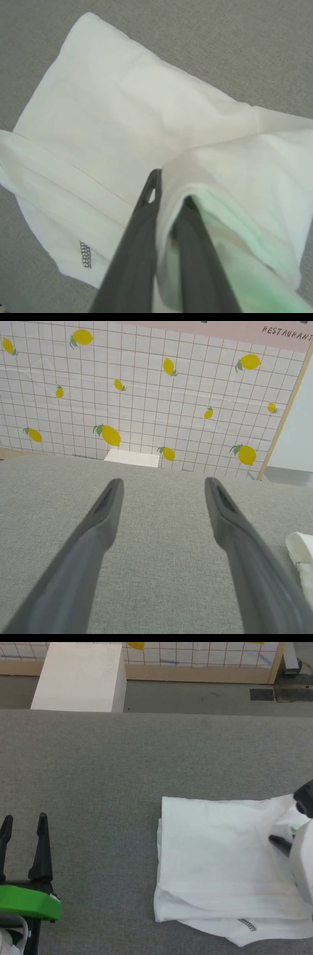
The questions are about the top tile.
Q: How far back from pixel 59,126 is pixel 128,11 along the optical axis? A rough figure will do.
A: Seen from the camera, pixel 128,11 lies further off than pixel 59,126 by about 3 cm.
Q: which of the garment at 140,121 and pixel 188,13 does the camera see from farther away
A: Depth comparison of the garment at 140,121 and pixel 188,13: the farther is pixel 188,13.
Q: The garment at 140,121 to pixel 59,126, how far? A rough figure will do.
A: The distance from the garment at 140,121 to pixel 59,126 is 8 cm.
Q: Under 50 cm from the camera, pixel 307,54?
A: yes
